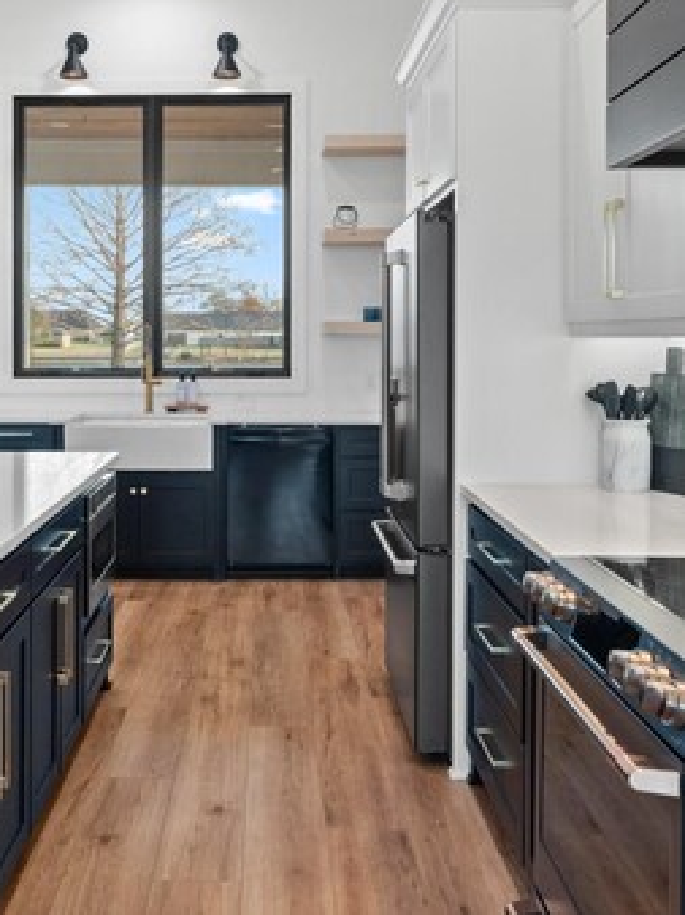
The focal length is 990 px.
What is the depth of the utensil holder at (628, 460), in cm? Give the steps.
Endpoints: (624, 419), (624, 492)
Real size ~ 21.0 cm
Apparent size = 492 - 419 = 73 px
Distance = focal length * real size / apparent size = 990 * 21.0 / 73 = 284.8 cm
